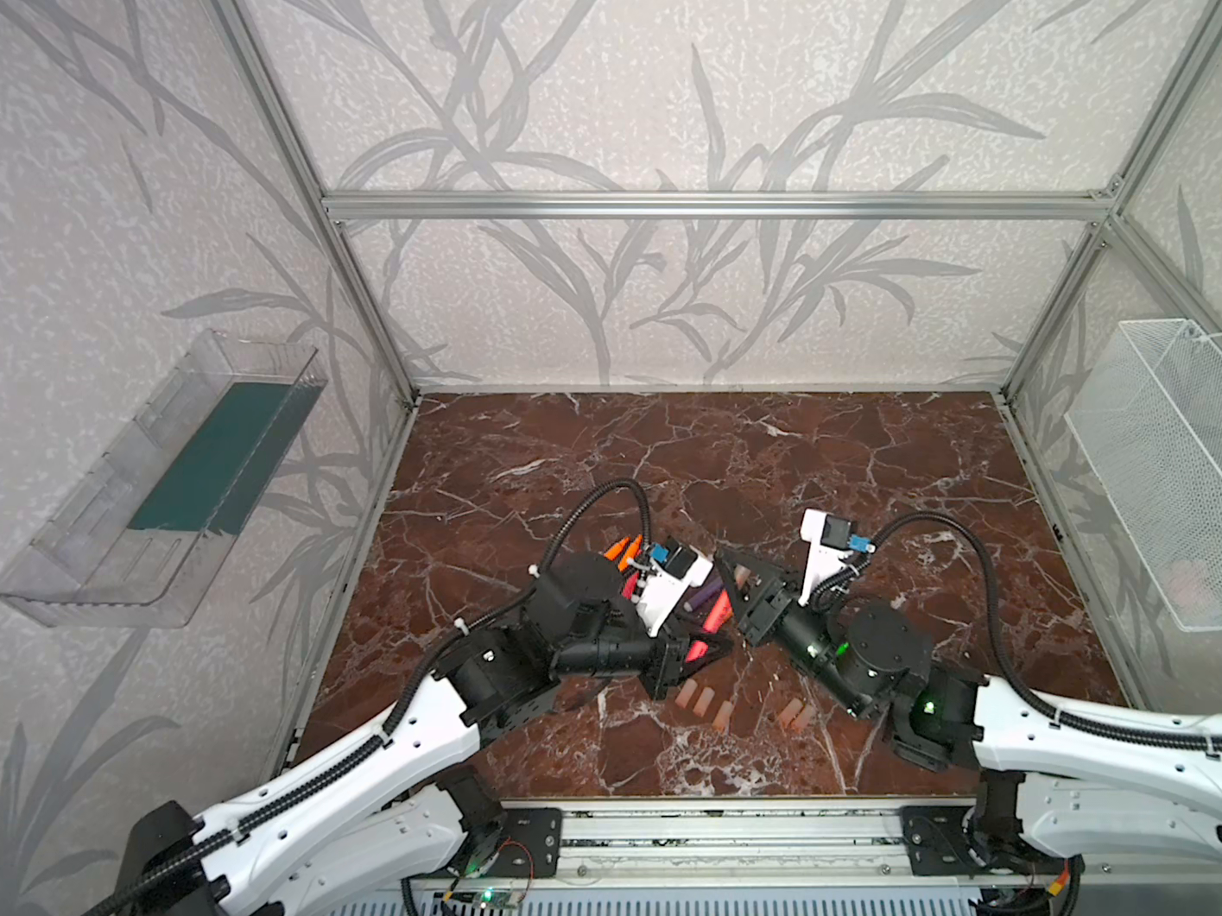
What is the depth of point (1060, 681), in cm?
88.7
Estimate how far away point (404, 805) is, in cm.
60.7
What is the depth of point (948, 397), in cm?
124.3
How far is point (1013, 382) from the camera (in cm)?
125.2
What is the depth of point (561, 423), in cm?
119.4
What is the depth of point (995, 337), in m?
1.197
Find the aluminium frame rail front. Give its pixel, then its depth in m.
(604, 844), 0.766 m
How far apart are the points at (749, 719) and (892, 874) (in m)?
0.232
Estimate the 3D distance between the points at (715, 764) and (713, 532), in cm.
34.8
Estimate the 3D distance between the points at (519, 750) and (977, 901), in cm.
56.8
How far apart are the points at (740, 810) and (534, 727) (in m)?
0.284
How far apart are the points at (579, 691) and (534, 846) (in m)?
0.187
